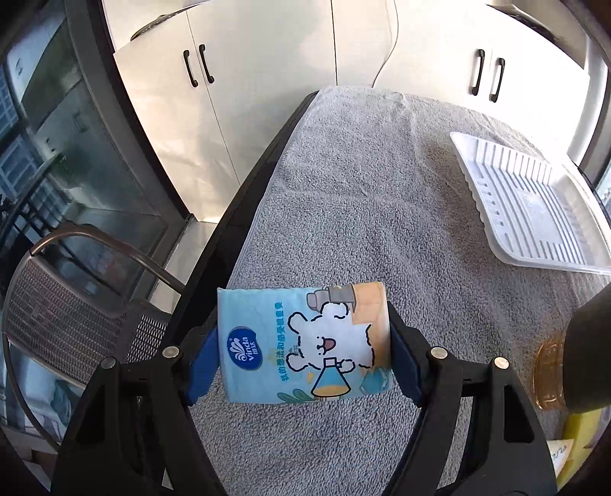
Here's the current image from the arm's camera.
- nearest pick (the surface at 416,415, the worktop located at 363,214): surface at 416,415
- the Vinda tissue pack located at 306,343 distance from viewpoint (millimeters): 87
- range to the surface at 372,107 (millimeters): 336
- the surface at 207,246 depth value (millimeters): 203
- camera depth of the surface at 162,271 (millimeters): 427
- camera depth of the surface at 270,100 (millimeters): 554
